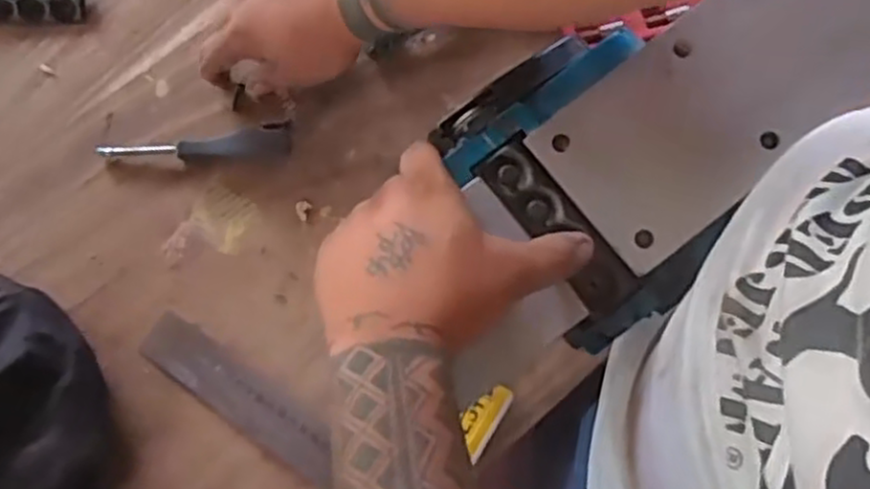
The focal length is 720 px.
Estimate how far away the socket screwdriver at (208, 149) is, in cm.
57.1
